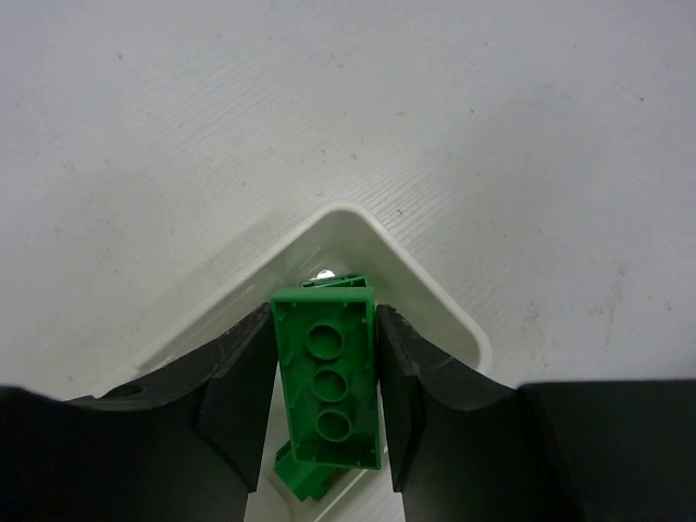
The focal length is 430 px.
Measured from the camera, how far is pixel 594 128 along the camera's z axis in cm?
28.1

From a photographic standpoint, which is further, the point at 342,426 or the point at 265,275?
the point at 265,275

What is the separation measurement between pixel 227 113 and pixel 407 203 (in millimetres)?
121

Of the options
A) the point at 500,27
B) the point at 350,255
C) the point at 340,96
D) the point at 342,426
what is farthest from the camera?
the point at 500,27

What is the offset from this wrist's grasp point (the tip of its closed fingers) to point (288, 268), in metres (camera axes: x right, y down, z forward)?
(-0.022, -0.016, 0.047)

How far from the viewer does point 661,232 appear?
0.873 ft

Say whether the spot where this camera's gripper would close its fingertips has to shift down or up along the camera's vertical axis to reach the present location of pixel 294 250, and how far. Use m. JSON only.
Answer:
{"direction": "up", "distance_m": 0.023}

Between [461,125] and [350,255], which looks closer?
[350,255]

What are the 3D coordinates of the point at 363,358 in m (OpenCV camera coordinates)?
(0.004, 0.029, 0.135)

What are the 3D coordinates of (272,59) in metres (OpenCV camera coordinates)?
(-0.049, -0.132, 0.268)

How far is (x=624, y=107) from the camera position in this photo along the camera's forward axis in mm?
288

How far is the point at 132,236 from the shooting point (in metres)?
0.231

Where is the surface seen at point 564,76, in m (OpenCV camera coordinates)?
(0.147, -0.131, 0.289)

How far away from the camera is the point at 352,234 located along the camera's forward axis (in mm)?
195

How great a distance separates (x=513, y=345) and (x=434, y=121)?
145mm

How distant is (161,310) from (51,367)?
5.8 centimetres

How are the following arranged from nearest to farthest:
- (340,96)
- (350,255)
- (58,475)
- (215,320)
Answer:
(58,475) < (215,320) < (350,255) < (340,96)

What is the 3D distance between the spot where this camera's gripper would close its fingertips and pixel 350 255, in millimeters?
65

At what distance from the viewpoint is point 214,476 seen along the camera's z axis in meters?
0.077

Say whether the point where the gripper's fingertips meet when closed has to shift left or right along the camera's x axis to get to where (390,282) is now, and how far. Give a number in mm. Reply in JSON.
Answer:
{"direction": "right", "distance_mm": 25}

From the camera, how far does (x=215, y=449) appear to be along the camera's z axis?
7.8 centimetres

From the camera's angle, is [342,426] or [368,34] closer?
[342,426]

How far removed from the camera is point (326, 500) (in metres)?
0.208

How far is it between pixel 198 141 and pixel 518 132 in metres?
0.200

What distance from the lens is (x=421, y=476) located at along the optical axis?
0.241 ft

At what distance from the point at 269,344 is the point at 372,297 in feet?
0.113

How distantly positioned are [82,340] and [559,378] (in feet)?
0.840
